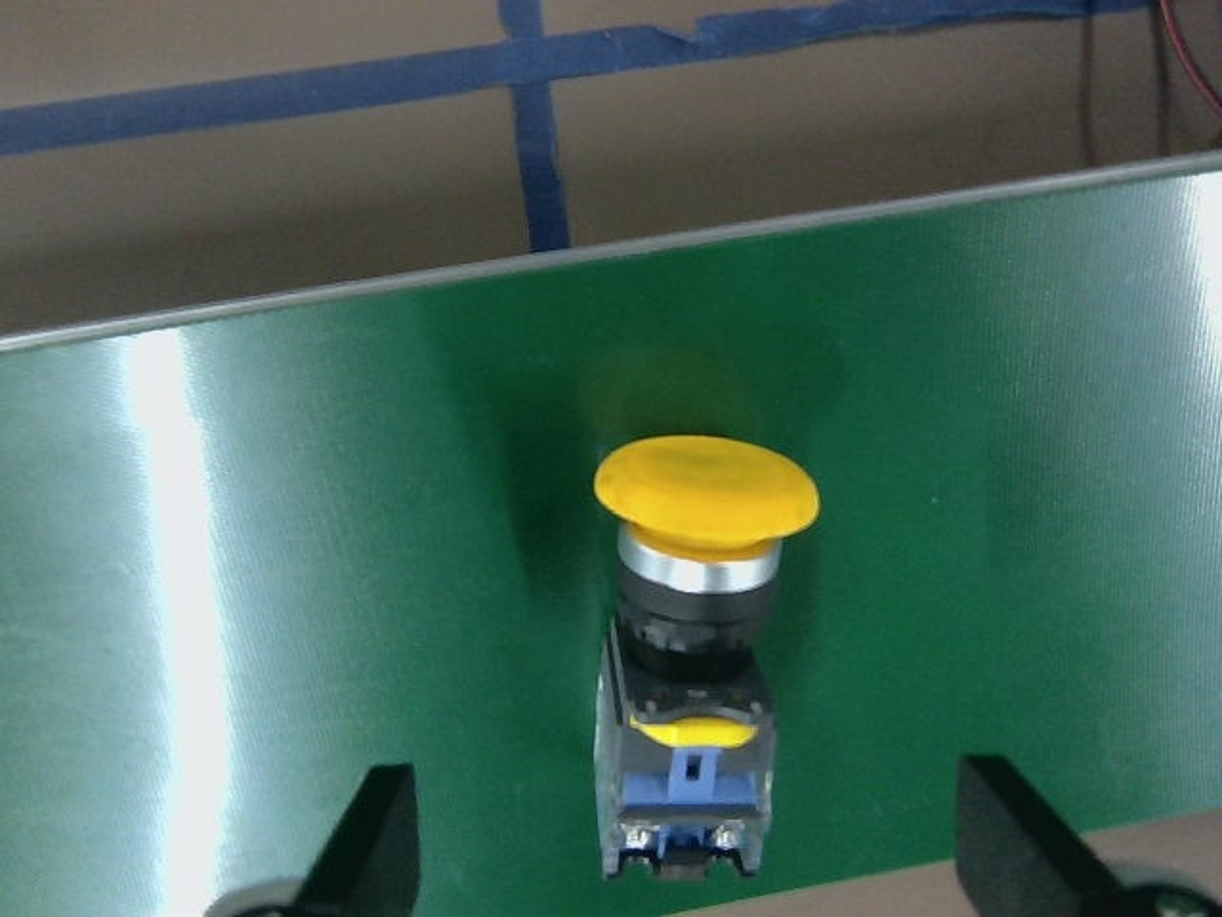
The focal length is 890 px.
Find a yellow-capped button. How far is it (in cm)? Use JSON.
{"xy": [707, 497], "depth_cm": 15.7}
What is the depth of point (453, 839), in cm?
19.4
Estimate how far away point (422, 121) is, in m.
0.22
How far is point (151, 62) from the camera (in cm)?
20.9
